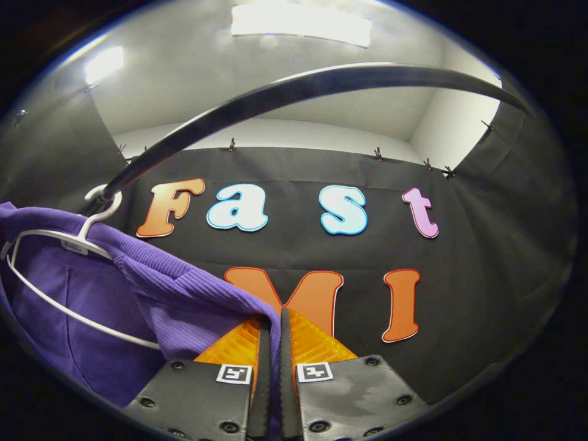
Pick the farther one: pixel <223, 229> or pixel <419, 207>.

pixel <419, 207>

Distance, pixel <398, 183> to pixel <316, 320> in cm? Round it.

78

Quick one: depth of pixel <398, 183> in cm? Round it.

85

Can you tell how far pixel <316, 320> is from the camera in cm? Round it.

50

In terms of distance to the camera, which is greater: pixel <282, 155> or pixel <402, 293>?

pixel <282, 155>

